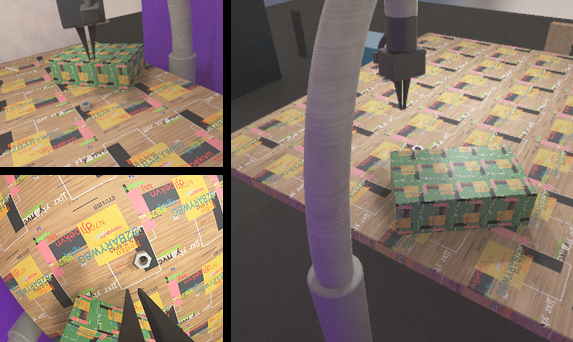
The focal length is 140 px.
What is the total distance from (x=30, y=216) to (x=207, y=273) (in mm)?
367

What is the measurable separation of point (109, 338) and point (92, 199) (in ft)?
0.706

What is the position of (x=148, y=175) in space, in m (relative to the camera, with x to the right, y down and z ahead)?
(0.060, -0.136, 0.188)

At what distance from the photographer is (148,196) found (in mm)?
199

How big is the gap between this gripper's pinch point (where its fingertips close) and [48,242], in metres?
0.178

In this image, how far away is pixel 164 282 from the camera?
24.4 centimetres

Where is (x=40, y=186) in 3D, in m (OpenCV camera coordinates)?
(-0.121, -0.124, 0.189)

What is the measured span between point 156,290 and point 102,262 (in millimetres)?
117

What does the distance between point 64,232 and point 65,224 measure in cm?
1.4

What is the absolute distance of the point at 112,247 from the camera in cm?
22.3

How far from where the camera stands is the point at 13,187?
184 mm

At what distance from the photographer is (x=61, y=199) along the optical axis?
0.198 meters

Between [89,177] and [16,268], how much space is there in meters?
0.223

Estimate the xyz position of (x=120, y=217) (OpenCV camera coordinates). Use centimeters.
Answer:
(1.4, -6.6, 20.9)

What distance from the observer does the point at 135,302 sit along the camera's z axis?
0.255m

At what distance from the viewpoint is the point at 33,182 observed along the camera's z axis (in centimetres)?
18.6

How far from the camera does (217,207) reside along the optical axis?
20.2 centimetres

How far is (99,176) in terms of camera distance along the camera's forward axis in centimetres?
18.9
